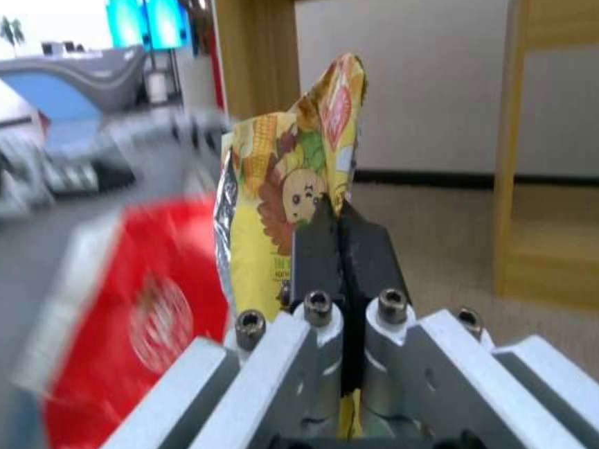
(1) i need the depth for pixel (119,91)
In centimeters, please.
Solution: Approx. 459.2 cm
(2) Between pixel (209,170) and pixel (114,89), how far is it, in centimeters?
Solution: Approx. 513.0 cm
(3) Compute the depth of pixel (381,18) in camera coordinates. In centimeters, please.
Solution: Approx. 128.7 cm
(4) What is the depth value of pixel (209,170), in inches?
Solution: Approx. 10.3 in
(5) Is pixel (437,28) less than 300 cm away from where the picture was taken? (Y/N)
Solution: Y
